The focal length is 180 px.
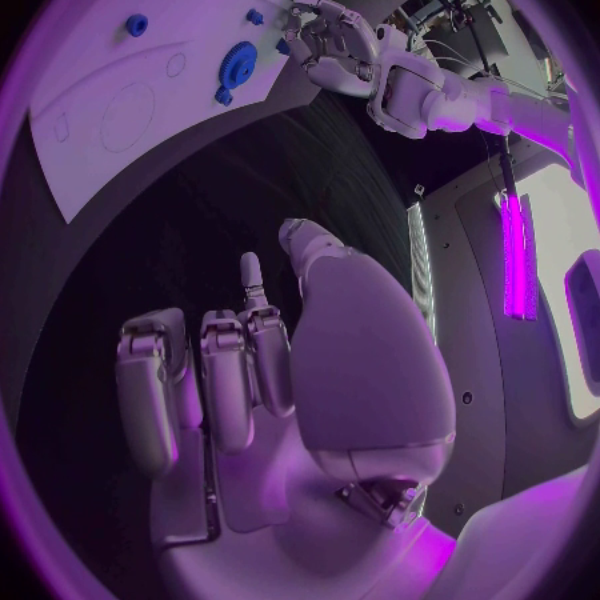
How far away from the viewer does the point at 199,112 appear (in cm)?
18.1

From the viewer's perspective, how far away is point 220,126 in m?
0.27

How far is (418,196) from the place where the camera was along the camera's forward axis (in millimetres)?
2523

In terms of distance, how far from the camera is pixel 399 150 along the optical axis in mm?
2155

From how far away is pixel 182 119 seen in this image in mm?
162

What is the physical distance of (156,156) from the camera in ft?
0.58

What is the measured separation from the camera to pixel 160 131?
0.14 metres

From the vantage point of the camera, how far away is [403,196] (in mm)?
2654
